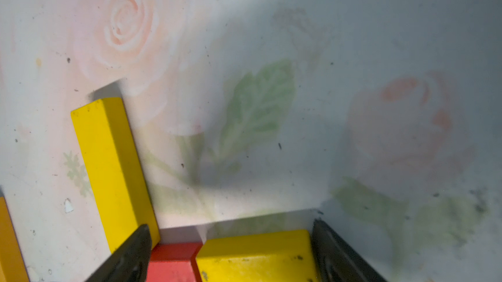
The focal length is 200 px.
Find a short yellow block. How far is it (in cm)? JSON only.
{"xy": [252, 255], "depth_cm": 9.2}
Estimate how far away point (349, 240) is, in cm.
9.2
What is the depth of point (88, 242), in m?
0.154
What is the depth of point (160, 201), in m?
0.125
